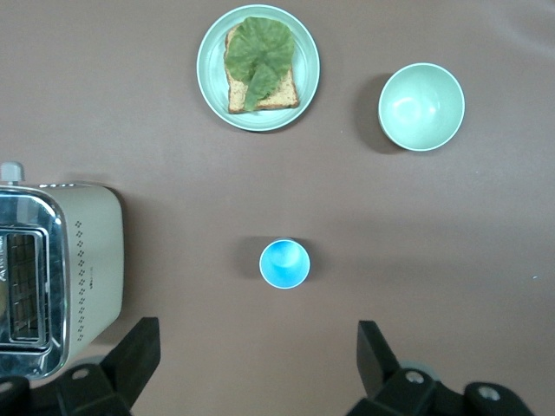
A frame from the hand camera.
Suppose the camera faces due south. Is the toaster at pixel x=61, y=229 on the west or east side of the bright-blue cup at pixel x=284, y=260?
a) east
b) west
a

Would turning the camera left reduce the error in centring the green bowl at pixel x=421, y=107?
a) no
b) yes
a

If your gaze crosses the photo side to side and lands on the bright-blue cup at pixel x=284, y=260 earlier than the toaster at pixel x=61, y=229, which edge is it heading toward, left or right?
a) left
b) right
a

